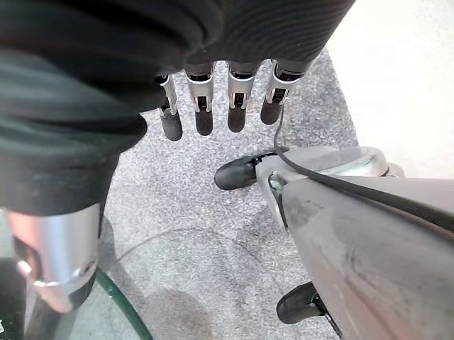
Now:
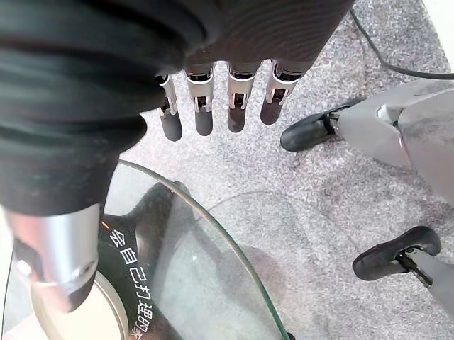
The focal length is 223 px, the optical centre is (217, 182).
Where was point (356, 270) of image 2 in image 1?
[279, 314]
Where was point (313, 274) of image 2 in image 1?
[239, 319]
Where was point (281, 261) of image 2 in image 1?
[209, 305]
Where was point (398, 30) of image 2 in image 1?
[316, 93]
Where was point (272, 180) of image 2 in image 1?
[205, 218]
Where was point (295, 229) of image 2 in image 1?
[224, 270]
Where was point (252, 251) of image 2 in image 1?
[178, 296]
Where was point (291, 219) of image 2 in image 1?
[221, 259]
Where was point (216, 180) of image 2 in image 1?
[144, 215]
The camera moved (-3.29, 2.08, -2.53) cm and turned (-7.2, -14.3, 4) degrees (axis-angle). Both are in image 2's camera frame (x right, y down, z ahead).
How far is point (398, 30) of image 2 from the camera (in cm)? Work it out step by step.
Same point in image 1: (316, 93)
Lens distortion: small
With the camera's turn undone = (316, 93) rotated by (7.2, 14.3, -4) degrees = (394, 29)
Parallax in x = 394 − 398 = -4 px, too small to triangulate
Estimated depth ≈ 47.4 cm
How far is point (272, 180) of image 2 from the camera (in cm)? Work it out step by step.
Same point in image 1: (205, 218)
Lens distortion: small
With the camera's turn undone = (205, 218) rotated by (7.2, 14.3, -4) degrees = (263, 189)
Parallax in x = 263 − 272 = -9 px, too small to triangulate
Estimated depth ≈ 62.3 cm
